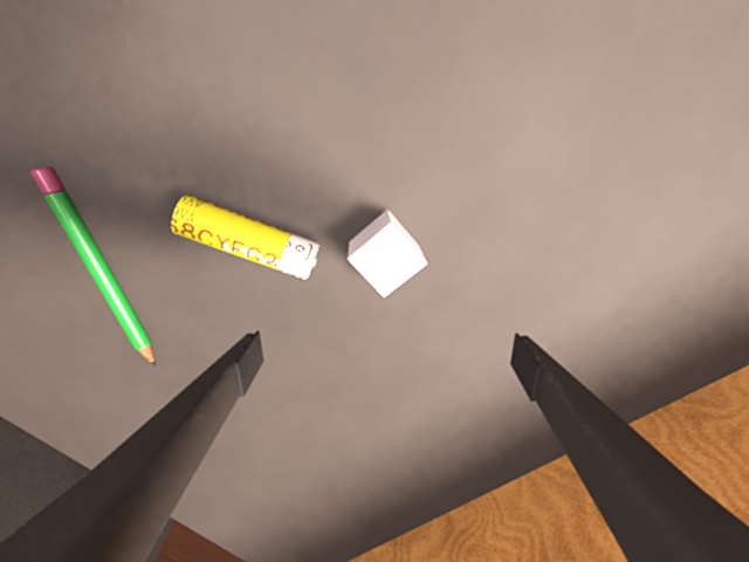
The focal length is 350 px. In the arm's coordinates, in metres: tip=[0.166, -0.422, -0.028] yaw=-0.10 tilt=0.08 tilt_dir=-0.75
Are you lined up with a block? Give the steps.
Block: pixel (385, 253)
Spot straight below the gripper: (378, 274)
Offset right in the picture ≈ 0.004 m
Offset up in the picture ≈ 0.011 m
Picture right, in the arm's axes = (cos(yaw), sin(yaw)) = (cos(-0.10), sin(-0.10)) = (0.995, -0.100)
Picture up, in the arm's axes = (-sin(yaw), cos(yaw)) = (0.100, 0.995)
Move = offset right × picture right + offset up × picture up = 0.004 × (0.995, -0.100) + 0.011 × (0.100, 0.995) = (0.005, 0.011) m
Goal = tip + move = (0.166, -0.422) + (0.005, 0.011) = (0.171, -0.411) m
Distance to move = √(0.005² + 0.011²) = 0.012 m
Lined up (within 0.02 m)? 0.012 < 0.02, so yes
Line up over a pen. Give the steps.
Pen: pixel (93, 258)
Spot straight below the gripper: (378, 274)
Offset right in the picture ≈ -0.152 m
Offset up in the picture ≈ 0.004 m
Picture right, in the arm's axes = (cos(yaw), sin(yaw)) = (cos(-0.10), sin(-0.10)) = (0.995, -0.100)
Picture up, in the arm's axes = (-sin(yaw), cos(yaw)) = (0.100, 0.995)
Move = offset right × picture right + offset up × picture up = -0.152 × (0.995, -0.100) + 0.004 × (0.100, 0.995) = (-0.151, 0.019) m
Goal = tip + move = (0.166, -0.422) + (-0.151, 0.019) = (0.015, -0.403) m
Distance to move = √((-0.151)² + 0.019²) = 0.152 m
Already lined up (within 0.02 m)? 0.152 ≥ 0.02, so no
